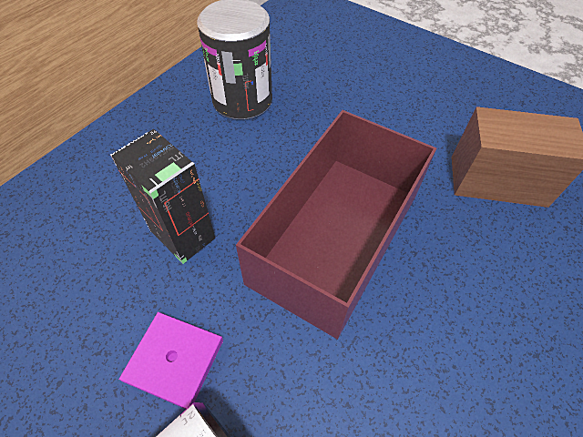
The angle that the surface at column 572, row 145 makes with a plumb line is 90 deg.
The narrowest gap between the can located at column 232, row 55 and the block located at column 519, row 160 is 221 millimeters.
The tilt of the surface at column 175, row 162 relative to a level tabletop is 0 deg.
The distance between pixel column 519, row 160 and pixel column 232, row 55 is 295 millimeters.
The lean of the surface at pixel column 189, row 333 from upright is 90 deg.
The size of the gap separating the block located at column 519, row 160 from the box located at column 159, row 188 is 252 millimeters.
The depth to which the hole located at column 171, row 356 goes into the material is 7 millimeters.
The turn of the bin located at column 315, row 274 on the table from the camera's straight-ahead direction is 30 deg.
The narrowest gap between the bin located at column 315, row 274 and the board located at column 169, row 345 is 51 millimeters.
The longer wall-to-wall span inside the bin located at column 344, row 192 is 172 millimeters.
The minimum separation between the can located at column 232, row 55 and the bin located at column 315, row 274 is 109 millimeters.
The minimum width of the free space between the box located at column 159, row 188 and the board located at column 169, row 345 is 51 millimeters.
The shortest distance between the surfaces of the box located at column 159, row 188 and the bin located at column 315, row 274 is 51 millimeters.
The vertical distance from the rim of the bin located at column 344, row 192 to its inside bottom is 70 millimeters.
